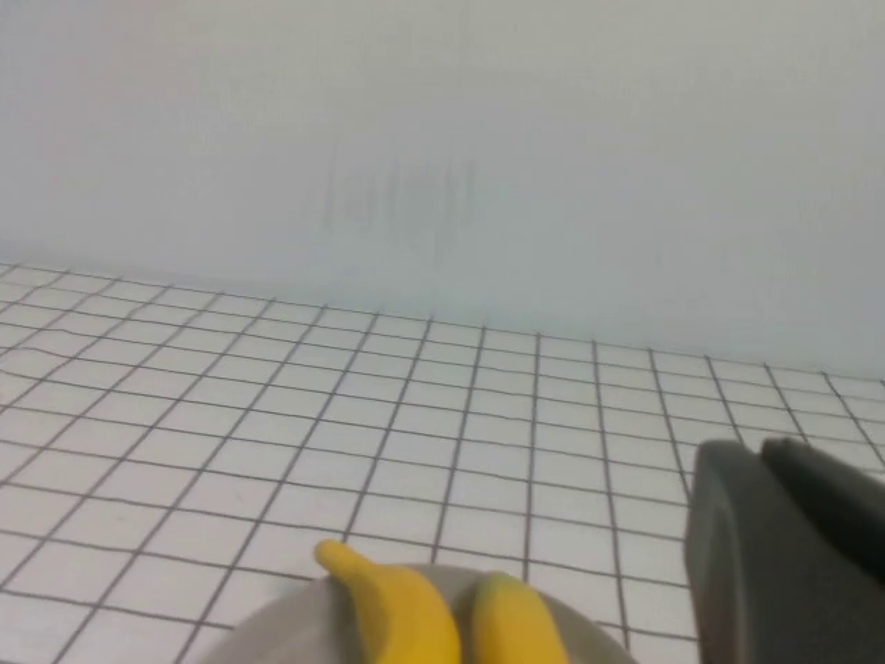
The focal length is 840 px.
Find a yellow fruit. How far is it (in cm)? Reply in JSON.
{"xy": [410, 598], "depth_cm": 36.7}
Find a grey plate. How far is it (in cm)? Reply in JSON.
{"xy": [309, 625], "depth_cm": 37.5}
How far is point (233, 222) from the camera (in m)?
0.740
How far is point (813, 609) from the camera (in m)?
0.069
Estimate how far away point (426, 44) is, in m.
0.655
